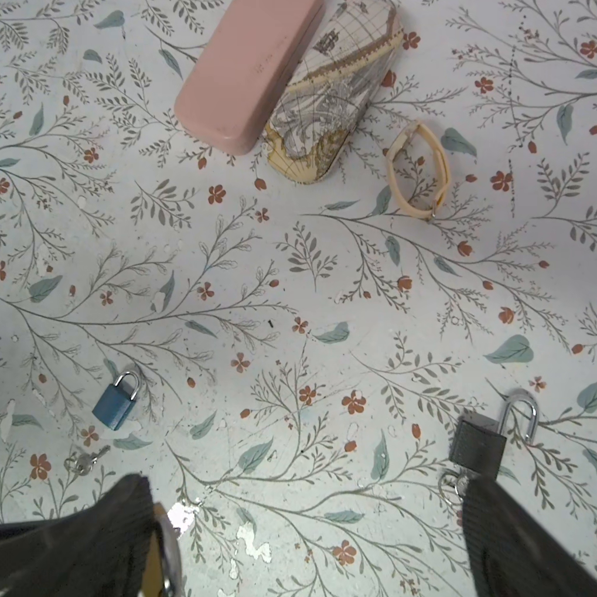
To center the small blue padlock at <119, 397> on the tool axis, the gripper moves 5.7 in left and 5.2 in down.
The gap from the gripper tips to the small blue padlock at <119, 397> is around 10.3 in.
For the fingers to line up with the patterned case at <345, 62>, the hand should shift 1.3 in right.
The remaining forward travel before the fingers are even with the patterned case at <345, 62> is 11.2 in.
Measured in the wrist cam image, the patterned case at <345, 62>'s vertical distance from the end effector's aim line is 3.5 in up.
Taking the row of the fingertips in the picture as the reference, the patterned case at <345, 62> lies above it.
